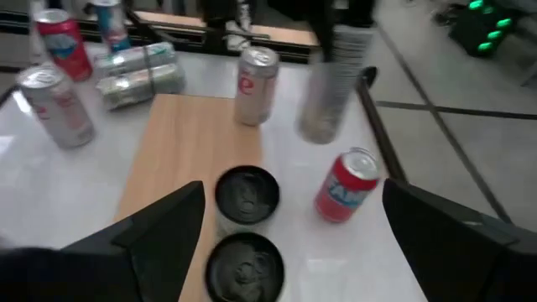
Is the end effector offset to the left relative to the slim can at (260, 59)?

no

Quick one: left or right to back the gripper off from the red can at (351, 180)?

left

Would the fingertips overshoot the level of the red can at (351, 180) were the gripper moved 50cm forward along its axis?

yes

